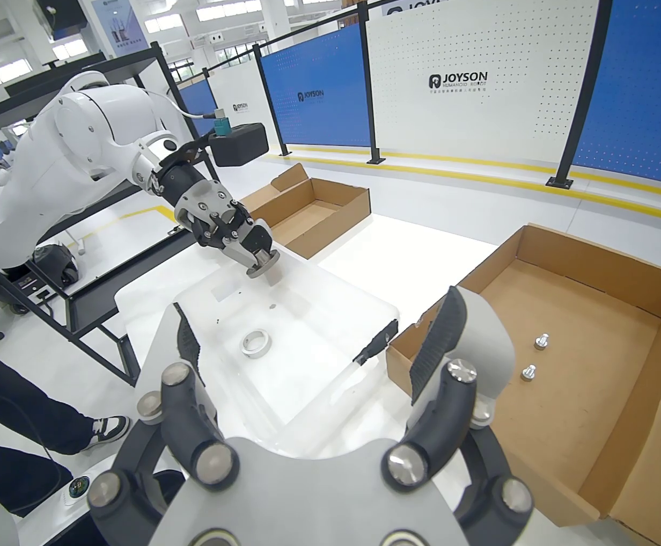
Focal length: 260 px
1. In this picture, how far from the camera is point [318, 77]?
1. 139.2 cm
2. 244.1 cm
2.
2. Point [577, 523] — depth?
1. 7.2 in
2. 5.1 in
1.
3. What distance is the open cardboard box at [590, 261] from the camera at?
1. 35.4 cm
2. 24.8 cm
1.
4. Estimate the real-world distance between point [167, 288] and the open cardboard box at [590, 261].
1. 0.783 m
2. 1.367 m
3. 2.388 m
1.
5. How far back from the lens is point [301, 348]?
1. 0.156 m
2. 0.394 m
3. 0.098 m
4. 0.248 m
2.
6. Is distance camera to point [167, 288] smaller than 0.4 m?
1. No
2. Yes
1.
